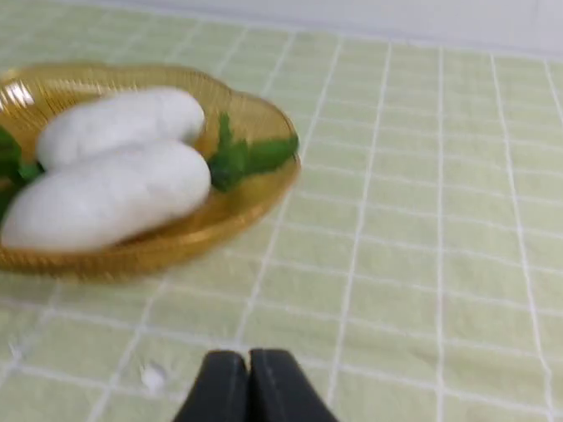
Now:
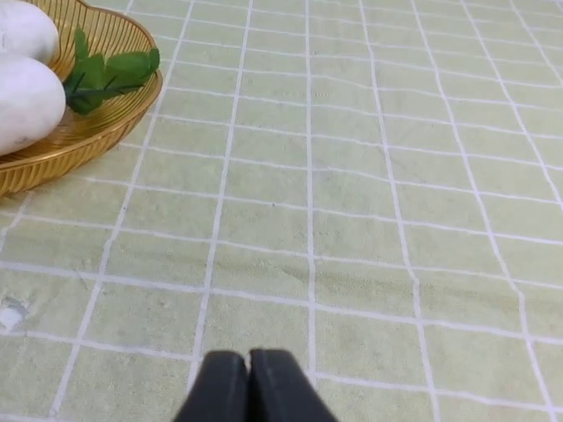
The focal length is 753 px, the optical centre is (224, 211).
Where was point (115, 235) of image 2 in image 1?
[250, 308]
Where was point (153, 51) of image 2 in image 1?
[291, 136]
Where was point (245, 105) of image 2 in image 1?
[377, 184]
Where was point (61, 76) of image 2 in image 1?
[207, 158]
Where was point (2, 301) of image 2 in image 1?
[147, 364]
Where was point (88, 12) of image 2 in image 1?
[232, 97]
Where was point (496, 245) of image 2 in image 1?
out of view
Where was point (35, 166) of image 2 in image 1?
[181, 243]
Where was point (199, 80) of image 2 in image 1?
[331, 158]
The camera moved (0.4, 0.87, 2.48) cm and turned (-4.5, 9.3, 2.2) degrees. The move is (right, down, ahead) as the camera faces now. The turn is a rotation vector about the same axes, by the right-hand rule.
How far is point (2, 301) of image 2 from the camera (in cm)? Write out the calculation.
Same point in image 1: (147, 364)
Lens distortion: small
Without the rotation = (147, 364) rotated by (4.5, -9.3, -2.2) degrees = (27, 312)
Parallax in x = 27 − 2 = 25 px
Pixels from centre = 27 − 224 = -197 px
Depth = (focal length × move right − pixels from centre × move ahead) / parallax = (753 × 0.4 − (-197) × 2.48) / 25 = (301.2 − (-488.56)) / 25 = 789.76 / 25 = 31.6 cm
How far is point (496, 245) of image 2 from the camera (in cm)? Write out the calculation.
Same point in image 1: out of view, so can't triangulate
Depth ≈ 39.6 cm
